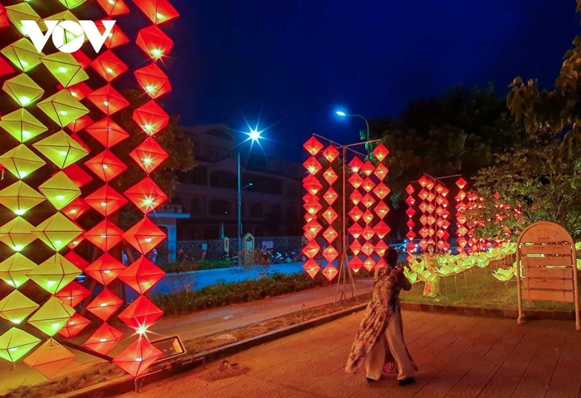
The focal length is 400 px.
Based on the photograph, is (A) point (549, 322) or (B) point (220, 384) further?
(A) point (549, 322)

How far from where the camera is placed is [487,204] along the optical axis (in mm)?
11984

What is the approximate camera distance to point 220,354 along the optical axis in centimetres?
619

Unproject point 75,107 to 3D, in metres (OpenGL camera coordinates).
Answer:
(-2.94, 1.25, -5.51)

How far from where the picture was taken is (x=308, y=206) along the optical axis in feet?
37.4

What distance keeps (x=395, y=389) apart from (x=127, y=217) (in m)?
8.23

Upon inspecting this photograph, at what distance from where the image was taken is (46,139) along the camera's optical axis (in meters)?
5.36

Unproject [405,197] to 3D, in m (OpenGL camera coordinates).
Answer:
(6.11, 0.06, -21.44)

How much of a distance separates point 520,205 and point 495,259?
12.8 ft

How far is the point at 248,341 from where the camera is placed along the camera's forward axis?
6719 millimetres

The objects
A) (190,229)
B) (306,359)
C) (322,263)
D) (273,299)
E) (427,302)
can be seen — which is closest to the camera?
(306,359)

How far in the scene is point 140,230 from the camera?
5.34m

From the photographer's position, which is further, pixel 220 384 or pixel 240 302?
pixel 240 302

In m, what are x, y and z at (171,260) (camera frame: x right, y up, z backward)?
(-6.09, -3.12, -20.50)

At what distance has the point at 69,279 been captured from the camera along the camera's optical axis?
5.45m

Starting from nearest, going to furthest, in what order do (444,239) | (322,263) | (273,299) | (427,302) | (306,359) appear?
(306,359) < (427,302) < (273,299) < (444,239) < (322,263)

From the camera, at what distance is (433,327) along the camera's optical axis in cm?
767

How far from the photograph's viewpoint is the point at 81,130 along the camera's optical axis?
6945 mm

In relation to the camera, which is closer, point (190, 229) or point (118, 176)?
point (118, 176)

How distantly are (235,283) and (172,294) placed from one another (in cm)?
208

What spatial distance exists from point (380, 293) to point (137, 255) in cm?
1619

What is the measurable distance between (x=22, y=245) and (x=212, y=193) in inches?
1171

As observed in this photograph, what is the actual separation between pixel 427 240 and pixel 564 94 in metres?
13.2
